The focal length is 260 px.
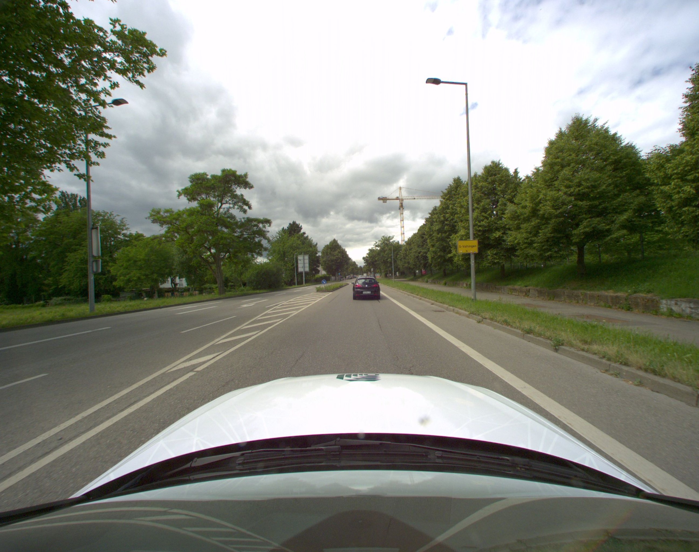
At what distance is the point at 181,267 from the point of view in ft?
176

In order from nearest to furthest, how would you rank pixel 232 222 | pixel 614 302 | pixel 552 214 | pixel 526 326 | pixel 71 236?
pixel 526 326, pixel 614 302, pixel 552 214, pixel 232 222, pixel 71 236

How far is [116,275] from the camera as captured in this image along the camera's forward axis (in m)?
51.4

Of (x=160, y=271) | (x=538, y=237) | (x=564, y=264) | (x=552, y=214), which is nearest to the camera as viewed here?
(x=552, y=214)

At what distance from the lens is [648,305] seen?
10505mm

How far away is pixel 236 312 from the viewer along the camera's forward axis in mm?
11404

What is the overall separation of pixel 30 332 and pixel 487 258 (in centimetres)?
2601

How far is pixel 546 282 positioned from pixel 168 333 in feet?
67.9

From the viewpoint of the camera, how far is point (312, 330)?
7.21 metres

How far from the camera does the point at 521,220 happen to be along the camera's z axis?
16225mm

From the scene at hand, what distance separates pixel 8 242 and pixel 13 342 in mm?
7015

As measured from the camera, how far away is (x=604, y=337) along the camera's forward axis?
4822 mm

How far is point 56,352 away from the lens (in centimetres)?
567

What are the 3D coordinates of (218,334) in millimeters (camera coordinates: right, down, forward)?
(-3611, 1568, 6956)

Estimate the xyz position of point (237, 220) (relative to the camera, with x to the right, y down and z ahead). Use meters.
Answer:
(-11.42, -5.19, 25.58)

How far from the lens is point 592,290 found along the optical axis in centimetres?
1340

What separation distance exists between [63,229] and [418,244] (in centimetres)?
8144

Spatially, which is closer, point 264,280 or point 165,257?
point 264,280

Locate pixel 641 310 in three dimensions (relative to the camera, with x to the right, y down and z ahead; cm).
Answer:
(1176, 144, 1072)

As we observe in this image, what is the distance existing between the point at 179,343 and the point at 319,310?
5.91 metres

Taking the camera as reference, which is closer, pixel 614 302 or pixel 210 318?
pixel 210 318

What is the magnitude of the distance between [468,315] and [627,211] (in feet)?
34.2

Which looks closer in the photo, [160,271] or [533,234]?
[533,234]
